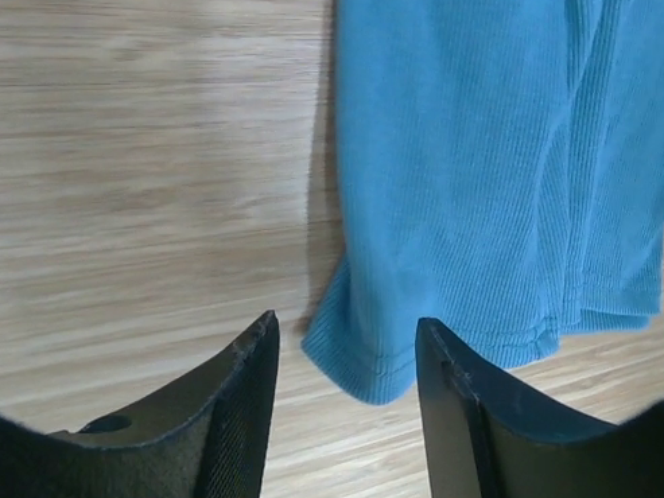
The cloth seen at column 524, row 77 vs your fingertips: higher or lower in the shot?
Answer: higher
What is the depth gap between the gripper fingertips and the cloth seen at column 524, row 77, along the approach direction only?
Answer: 7.2 centimeters
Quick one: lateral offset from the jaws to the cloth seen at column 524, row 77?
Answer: 5.6 centimeters to the right
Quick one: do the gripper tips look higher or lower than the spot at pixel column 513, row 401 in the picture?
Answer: higher
